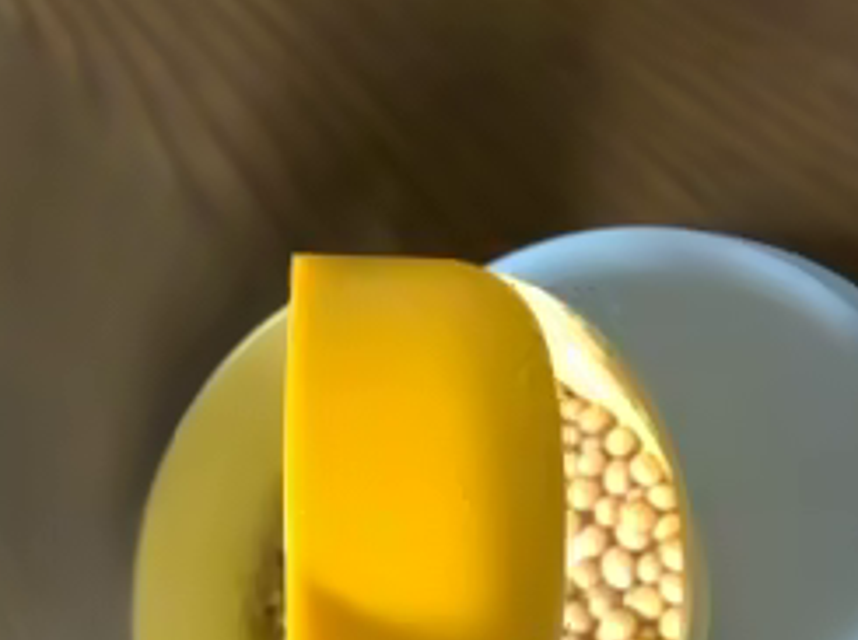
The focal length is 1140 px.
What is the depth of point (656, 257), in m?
0.235
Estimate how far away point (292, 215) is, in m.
0.348
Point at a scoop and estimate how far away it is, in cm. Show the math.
Position in the image: (421, 410)
Opposite edges: (284, 525), (560, 528)
Apparent size = sqrt((560 - 284)^2 + (528 - 525)^2) = 276 px
True size ≈ 3.1 cm
Depth = focal length * true size / apparent size = 1140 * 3.1 / 276 = 12.8 cm
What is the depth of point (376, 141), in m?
0.335
